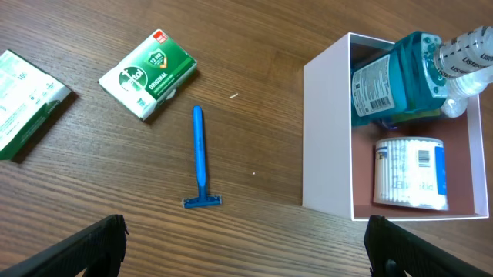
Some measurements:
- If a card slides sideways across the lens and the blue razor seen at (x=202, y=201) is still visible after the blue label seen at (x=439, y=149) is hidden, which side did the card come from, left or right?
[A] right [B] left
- [A]
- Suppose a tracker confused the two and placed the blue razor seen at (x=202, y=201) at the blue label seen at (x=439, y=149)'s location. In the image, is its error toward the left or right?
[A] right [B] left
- [A]
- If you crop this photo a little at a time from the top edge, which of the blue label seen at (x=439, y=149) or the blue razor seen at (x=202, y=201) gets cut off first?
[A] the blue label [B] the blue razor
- [A]
